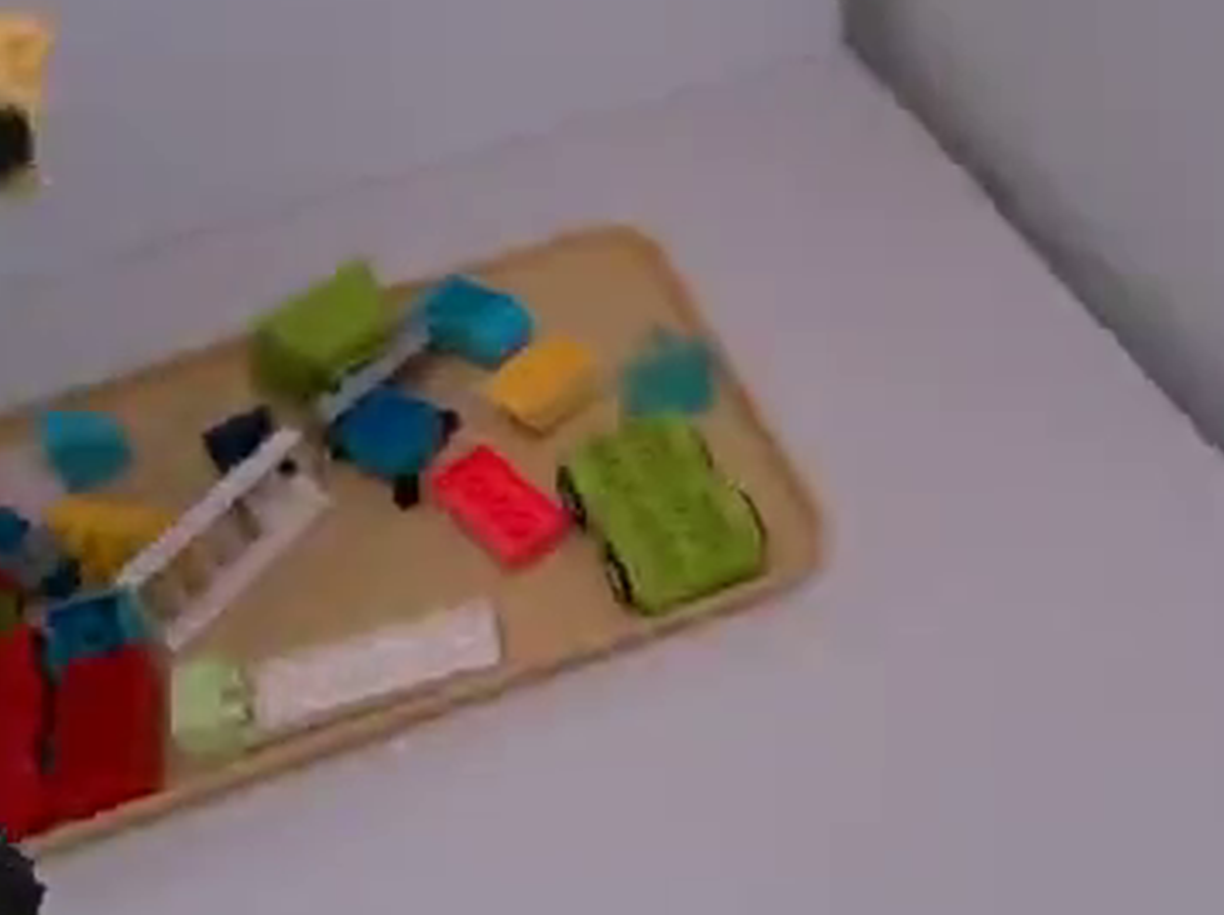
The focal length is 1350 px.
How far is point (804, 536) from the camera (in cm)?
55.0
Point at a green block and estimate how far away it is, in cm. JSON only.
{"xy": [310, 340], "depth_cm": 60.6}
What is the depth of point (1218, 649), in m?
0.491
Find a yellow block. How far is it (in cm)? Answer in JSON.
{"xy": [546, 382], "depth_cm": 61.6}
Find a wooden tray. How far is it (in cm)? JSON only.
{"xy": [378, 563], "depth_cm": 57.2}
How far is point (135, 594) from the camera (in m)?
0.537
